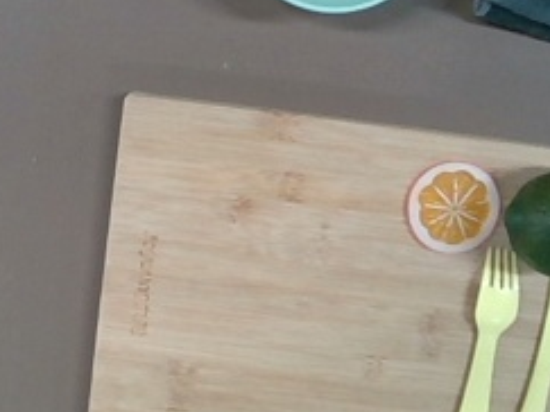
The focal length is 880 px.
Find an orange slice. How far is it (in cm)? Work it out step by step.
Location: (453, 204)
Edges: (406, 207), (499, 207)
Size in the image = 499 − 406 = 93 px
Real size ≈ 5.7 cm
Depth = focal length × real size ÷ size in the image = 880 × 5.7 ÷ 93 = 53.9 cm
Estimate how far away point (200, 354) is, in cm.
56.8
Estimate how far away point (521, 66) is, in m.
0.541
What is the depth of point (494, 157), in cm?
53.8
